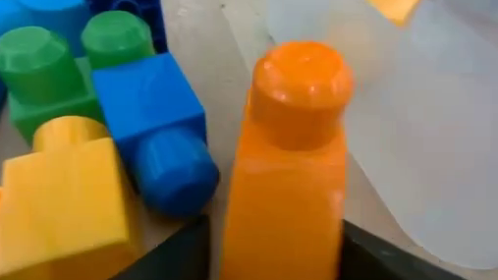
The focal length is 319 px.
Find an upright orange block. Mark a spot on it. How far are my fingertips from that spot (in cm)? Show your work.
Where the fingertips would meet: pixel (269, 227), depth ≈ 10.9 cm
Upright orange block: pixel (289, 182), depth ≈ 8.7 cm
Forward = object depth - fingertip depth = 8.7 - 10.9 = -2.2 cm
Right of the fingertips ≈ 0.3 cm
Down from the fingertips ≈ -1.6 cm
Total distance = √(forward² + right² + down²) = √((-2.2)² + 0.3² + (-1.6)²) = 2.7 cm
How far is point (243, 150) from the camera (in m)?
0.090
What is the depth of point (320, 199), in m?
0.086
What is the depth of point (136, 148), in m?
0.103
